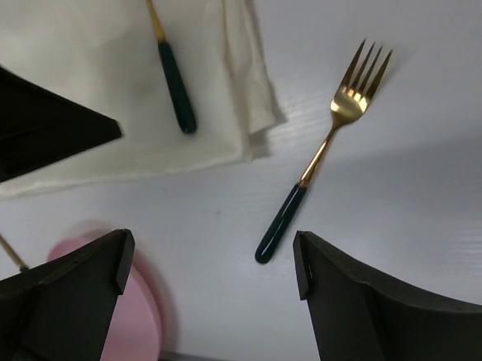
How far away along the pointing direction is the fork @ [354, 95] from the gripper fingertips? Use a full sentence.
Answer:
The axial distance from the jaws to the fork @ [354, 95] is 0.118 meters.
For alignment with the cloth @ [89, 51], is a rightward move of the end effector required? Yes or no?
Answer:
no
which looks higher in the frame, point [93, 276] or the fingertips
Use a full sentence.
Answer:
In the frame, the fingertips appear higher than point [93, 276].
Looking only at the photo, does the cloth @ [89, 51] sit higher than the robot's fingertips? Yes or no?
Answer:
Yes.
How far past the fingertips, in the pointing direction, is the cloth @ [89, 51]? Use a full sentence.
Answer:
The along-axis distance from the fingertips to the cloth @ [89, 51] works out to 0.244 meters.
